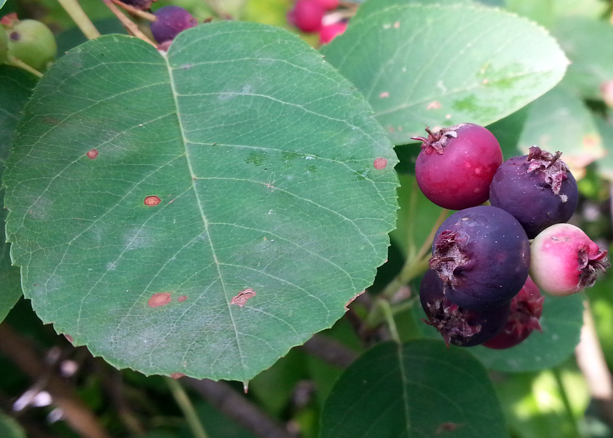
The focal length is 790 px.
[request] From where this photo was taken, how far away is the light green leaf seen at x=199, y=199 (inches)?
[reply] 3.5 in.
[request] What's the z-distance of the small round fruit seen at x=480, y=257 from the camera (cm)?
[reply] 8.3 cm.
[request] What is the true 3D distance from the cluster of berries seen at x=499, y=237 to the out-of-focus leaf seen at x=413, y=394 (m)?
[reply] 0.041 m.
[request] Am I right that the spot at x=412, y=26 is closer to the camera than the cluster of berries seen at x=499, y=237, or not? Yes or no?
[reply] No.
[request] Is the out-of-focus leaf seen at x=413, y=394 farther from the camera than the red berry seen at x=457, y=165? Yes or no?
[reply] Yes.
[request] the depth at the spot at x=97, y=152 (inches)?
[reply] 3.6 in.
